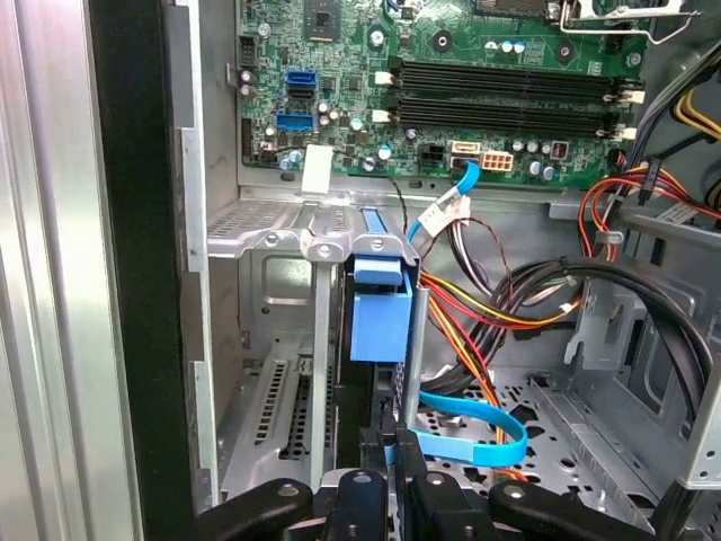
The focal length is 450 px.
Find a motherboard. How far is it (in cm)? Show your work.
Position in the image: (417, 87)
Edges: (239, 89), (642, 95)
Apparent size = √((642 - 239)² + (95 - 89)²) = 403 px
Actual size ≈ 23.4 cm
Depth = focal length · actual size / apparent size = 450 · 23.4 / 403 = 26.1 cm
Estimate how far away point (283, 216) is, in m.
0.219
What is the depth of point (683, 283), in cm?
23.2
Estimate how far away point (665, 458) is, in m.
0.239
